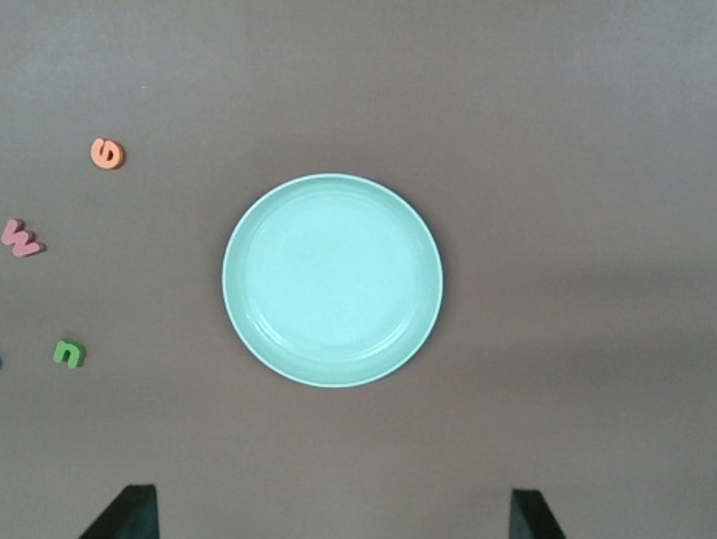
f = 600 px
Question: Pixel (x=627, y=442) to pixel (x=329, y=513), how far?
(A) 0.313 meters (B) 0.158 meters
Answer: A

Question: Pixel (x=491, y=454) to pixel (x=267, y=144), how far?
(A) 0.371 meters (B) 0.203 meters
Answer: A

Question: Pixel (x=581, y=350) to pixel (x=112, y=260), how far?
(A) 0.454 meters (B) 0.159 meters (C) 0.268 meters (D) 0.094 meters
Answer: A

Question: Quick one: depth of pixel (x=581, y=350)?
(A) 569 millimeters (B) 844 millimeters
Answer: A

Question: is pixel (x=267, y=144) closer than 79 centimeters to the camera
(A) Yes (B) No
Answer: A

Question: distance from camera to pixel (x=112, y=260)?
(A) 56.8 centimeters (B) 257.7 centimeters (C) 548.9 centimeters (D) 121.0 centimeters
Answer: A

